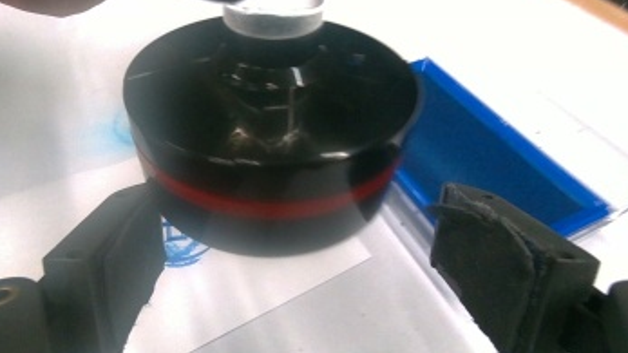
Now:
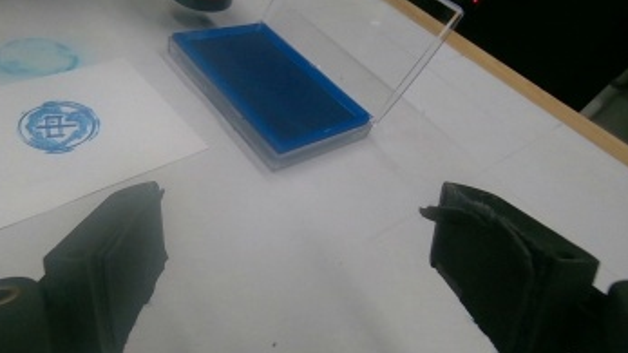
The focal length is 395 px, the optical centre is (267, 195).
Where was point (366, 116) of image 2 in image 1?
[603, 208]
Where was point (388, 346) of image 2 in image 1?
out of view
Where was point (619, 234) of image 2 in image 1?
out of view
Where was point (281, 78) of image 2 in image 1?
[464, 145]
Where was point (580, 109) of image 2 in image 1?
out of view
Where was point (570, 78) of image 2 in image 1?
out of view
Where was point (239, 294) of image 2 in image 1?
out of view
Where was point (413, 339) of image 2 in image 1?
out of view
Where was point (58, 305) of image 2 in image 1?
on the gripper
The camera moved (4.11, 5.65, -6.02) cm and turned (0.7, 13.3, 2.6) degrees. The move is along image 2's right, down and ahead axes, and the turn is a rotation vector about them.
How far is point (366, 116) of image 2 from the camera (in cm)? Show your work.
Match in image 1: (603, 208)
Lens distortion: small
With the camera's turn undone = (603, 208) rotated by (-0.7, -13.3, -2.6) degrees = (469, 199)
Parallax in x = 469 - 366 = 103 px
Pixels from centre = 469 - 267 = 202 px
Depth = (focal length * move right - pixels from centre * move ahead) / parallax = (395 * 4.11 - 202 * (-6.02)) / 103 = (1623.45 - (-1216.04)) / 103 = 2839.49 / 103 = 27.6 cm
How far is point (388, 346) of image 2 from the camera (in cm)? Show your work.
Match in image 1: out of view, so can't triangulate
Depth ~ 18.1 cm
